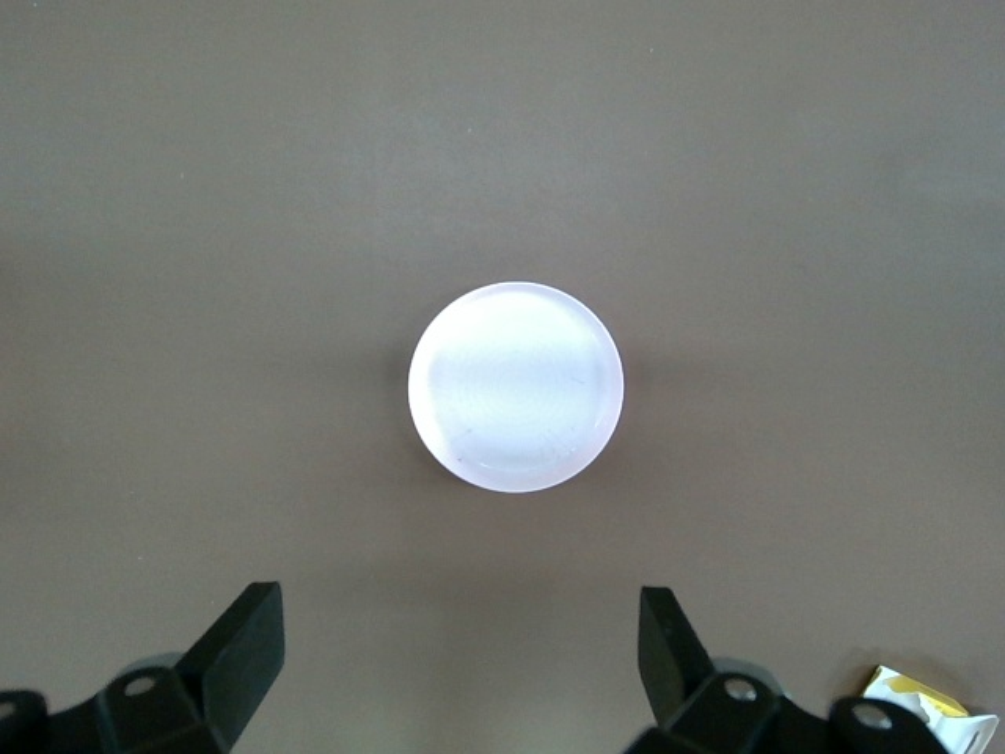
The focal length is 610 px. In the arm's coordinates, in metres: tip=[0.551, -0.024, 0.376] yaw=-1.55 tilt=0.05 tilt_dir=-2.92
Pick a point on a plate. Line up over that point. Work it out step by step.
Plate: at (514, 376)
Where the gripper would land: (484, 375)
Gap right in the picture ≈ 0.026 m
Gap up in the picture ≈ -0.002 m
Picture right, in the arm's axes = (cos(yaw), sin(yaw)) = (cos(-1.55), sin(-1.55)) = (0.021, -1.000)
Picture up, in the arm's axes = (-sin(yaw), cos(yaw)) = (1.000, 0.021)
Move = gap right × picture right + gap up × picture up = 0.026 × (0.021, -1.000) + (-0.002) × (1.000, 0.021) = (-0.001, -0.026) m
New position = tip + move = (0.551, -0.024) + (-0.001, -0.026) = (0.550, -0.050) m
Length of the move = √((-0.001)² + (-0.026)²) = 0.026 m
Lined up already (within 0.02 m)? 0.026 ≥ 0.02, so no
